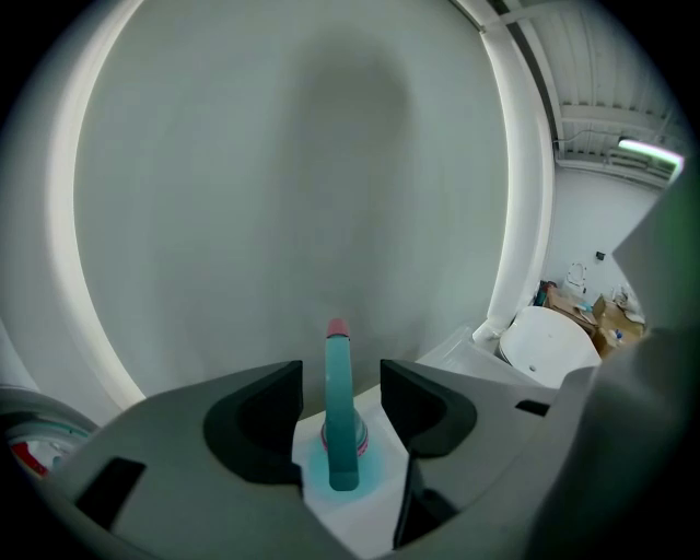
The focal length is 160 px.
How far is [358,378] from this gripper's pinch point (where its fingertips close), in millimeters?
394

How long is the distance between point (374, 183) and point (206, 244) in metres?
0.296

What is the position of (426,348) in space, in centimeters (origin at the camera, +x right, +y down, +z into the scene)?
(28.4, 25.4, 55.9)

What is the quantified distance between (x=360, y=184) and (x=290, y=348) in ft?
1.103

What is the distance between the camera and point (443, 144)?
32.1 cm

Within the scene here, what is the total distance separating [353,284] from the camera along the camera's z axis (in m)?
0.325

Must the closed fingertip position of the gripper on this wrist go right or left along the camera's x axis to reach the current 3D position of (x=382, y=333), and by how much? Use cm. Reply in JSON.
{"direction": "right", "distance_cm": 7.5}

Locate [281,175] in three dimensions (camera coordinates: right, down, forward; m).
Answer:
(-0.100, -0.155, 0.210)

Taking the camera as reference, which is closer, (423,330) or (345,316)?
(345,316)

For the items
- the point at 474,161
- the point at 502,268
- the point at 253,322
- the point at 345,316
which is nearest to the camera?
the point at 253,322

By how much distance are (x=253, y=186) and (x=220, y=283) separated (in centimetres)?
15.3

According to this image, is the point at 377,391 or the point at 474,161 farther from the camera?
the point at 474,161

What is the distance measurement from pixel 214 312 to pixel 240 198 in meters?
0.182

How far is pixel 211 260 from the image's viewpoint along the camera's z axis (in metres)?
0.201

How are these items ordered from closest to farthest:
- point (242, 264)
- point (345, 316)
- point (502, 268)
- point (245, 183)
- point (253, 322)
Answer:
point (245, 183), point (242, 264), point (253, 322), point (345, 316), point (502, 268)

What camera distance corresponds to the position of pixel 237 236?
8.25 inches

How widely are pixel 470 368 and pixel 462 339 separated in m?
0.068

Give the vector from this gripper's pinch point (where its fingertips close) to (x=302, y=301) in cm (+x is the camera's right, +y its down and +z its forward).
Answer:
(-9.3, -1.6, 17.7)

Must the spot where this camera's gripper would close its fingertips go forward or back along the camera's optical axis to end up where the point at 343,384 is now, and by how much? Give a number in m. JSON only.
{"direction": "back", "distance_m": 0.025}

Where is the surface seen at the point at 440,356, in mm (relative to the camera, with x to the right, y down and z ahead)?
(185, 155, 297)

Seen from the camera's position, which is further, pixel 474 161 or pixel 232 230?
pixel 474 161

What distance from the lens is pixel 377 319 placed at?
38.7 centimetres

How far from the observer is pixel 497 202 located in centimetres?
54.6

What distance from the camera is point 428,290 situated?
1.470 ft

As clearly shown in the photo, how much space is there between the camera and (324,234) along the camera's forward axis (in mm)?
268

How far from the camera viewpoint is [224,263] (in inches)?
8.32

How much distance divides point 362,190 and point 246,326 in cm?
31.3
